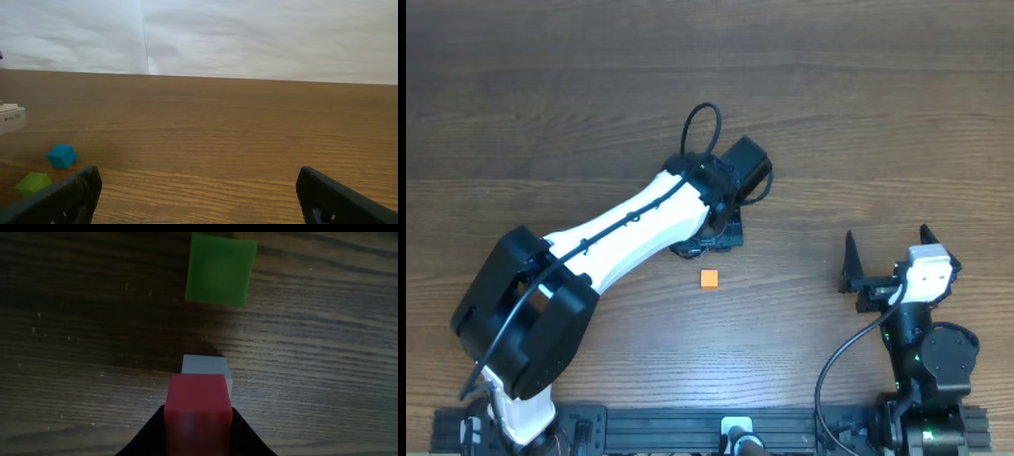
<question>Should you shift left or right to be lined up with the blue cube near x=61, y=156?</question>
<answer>Left.</answer>
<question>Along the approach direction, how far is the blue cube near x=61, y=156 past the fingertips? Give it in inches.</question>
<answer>About 6.7 inches.</answer>
